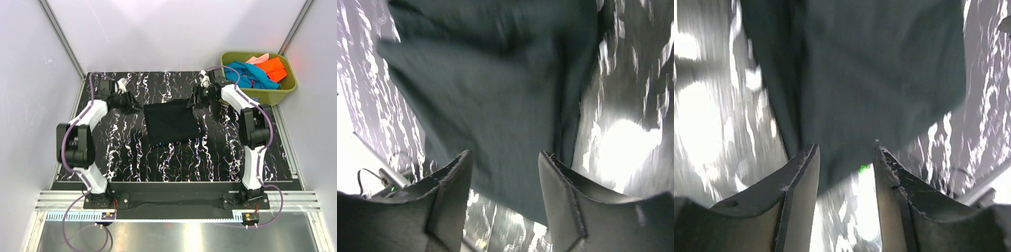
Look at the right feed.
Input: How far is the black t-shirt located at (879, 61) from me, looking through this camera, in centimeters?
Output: 28.7 centimeters.
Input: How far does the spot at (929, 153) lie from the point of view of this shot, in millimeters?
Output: 453 millimeters.
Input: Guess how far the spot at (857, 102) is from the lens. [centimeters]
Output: 27.9 centimeters.
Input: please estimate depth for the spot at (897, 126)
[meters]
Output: 0.322 meters.
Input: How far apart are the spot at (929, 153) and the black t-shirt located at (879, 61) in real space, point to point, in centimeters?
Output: 22.0 centimeters.
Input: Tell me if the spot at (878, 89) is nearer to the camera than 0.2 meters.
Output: No.
